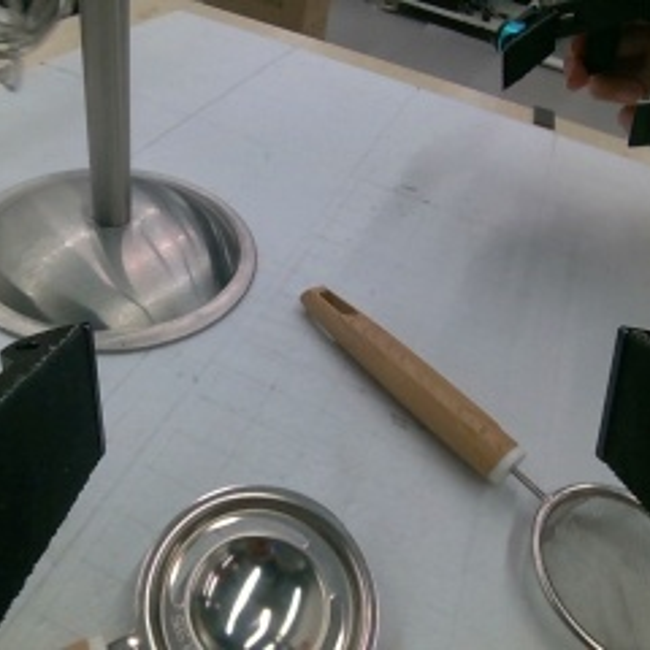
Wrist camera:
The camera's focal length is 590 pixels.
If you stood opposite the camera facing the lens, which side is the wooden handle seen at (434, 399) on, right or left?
Left
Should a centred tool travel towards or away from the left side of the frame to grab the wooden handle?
Away from
